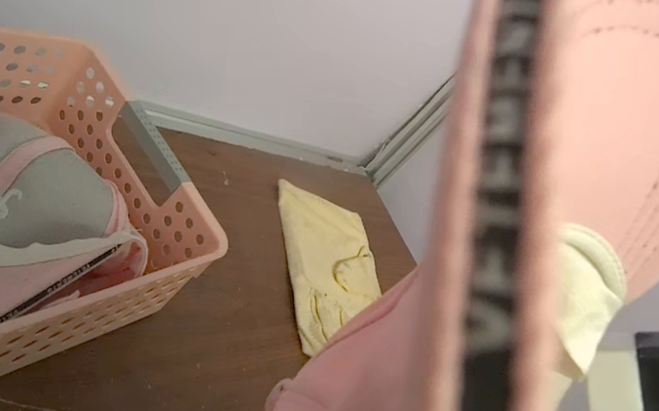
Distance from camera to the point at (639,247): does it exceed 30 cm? Nope.
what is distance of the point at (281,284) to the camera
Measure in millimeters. 565 mm from the camera.
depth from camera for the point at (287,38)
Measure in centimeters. The depth is 60.7 cm.
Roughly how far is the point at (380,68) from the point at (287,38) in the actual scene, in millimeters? About 150 mm apart.
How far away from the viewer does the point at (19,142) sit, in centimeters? The camera is 39.4 cm from the point at (19,142).
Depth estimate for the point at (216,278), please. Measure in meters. The camera is 0.514 m from the point at (216,278).
